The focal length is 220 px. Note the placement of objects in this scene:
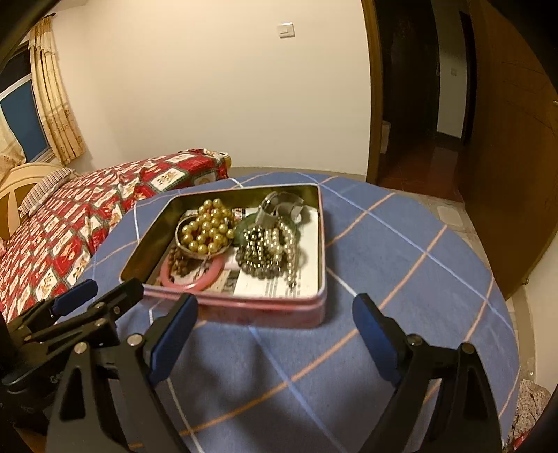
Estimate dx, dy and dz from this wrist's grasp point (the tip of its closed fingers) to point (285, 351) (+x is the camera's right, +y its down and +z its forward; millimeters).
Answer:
(9, 54, 25)

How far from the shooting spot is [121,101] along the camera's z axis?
1299mm

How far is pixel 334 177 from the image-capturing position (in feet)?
1.021

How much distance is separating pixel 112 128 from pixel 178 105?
1.039 metres

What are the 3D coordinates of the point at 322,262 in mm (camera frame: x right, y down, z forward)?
(37, 18, 153)

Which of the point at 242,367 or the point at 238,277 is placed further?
the point at 238,277

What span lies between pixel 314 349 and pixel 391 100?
113.36 inches

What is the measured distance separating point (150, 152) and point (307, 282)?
6.838 feet

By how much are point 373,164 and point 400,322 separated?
51.54 inches

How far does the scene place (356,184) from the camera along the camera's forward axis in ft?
0.951

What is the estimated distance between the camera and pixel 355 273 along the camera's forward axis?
19.5 centimetres

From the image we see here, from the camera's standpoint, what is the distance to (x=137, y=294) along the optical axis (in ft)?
0.434

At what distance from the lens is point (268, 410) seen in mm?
119

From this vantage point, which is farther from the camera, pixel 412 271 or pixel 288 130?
pixel 288 130

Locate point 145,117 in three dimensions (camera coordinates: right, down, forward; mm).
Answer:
(-1109, -1048, 1401)

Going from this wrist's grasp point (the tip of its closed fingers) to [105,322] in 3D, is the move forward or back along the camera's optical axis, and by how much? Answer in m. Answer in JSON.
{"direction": "back", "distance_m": 0.054}

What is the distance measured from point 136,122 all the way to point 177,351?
2131mm

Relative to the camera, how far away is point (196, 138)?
57.03 inches

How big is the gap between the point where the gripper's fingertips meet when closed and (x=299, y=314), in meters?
0.029

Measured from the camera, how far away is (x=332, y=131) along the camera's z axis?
1.147 meters

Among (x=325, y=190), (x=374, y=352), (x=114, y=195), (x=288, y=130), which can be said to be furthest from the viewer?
(x=288, y=130)

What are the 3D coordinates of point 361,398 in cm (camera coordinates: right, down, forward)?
(6.5, 11.7, 11.3)

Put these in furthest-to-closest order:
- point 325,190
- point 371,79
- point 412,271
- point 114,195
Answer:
point 371,79 > point 114,195 > point 325,190 > point 412,271

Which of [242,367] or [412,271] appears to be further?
[412,271]

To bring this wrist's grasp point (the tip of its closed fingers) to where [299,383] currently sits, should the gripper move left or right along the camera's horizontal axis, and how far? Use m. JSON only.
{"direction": "right", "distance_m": 0.019}

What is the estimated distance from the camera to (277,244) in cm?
19.4

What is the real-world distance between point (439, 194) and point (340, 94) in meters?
1.015
